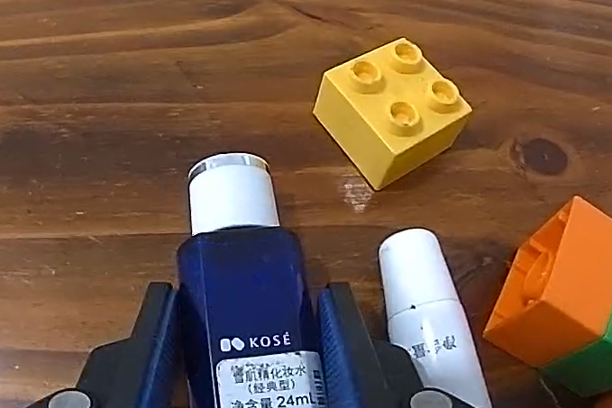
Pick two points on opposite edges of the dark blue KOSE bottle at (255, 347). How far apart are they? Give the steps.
True size ≈ 2.7 cm
Edge pixels: (184, 357), (318, 339)
Size in the image = sqrt((318 - 184)^2 + (357 - 339)^2) = 135 px
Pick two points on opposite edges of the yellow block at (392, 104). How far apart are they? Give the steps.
True size ≈ 3.6 cm
Edge pixels: (341, 147), (436, 69)
Size in the image = sqrt((436 - 341)^2 + (147 - 69)^2) = 123 px
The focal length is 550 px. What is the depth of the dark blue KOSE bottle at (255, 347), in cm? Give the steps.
Depth = focal length * true size / size in the image = 550 * 2.7 / 135 = 11.0 cm
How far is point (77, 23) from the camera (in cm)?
18.1
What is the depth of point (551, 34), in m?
0.20
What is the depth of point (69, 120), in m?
0.16
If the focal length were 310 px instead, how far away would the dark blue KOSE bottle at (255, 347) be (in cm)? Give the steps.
Depth = focal length * true size / size in the image = 310 * 2.7 / 135 = 6.2 cm
